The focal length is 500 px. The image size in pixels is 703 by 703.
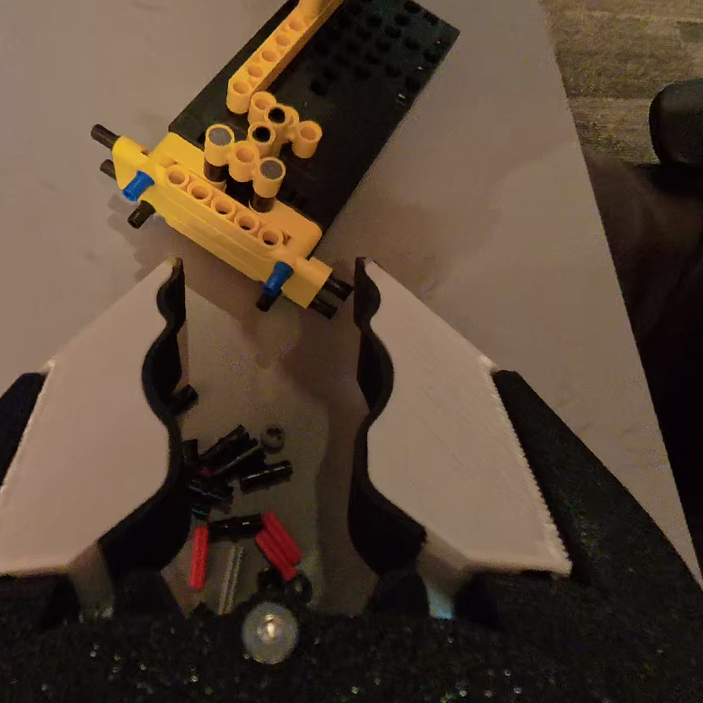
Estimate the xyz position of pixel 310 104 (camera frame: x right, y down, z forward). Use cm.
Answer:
(-1.5, -7.9, 15.3)

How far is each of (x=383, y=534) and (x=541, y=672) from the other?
0.025 metres

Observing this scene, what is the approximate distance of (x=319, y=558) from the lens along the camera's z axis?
0.513ft

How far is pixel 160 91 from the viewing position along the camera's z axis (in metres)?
0.170

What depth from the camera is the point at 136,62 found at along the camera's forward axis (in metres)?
0.169

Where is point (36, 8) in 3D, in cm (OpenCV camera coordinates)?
(-11.9, -12.9, 16.1)

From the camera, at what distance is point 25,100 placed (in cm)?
15.3

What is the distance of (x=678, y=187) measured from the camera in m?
0.380

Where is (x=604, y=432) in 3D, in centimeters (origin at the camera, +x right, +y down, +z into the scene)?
(8.5, 2.7, 19.5)

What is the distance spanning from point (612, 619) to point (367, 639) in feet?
0.097

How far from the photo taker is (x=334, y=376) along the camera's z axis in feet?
0.555

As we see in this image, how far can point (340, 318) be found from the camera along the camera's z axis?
0.570 ft

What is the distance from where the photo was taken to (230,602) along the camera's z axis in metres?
0.143

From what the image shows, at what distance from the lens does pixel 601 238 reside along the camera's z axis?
21.4 cm
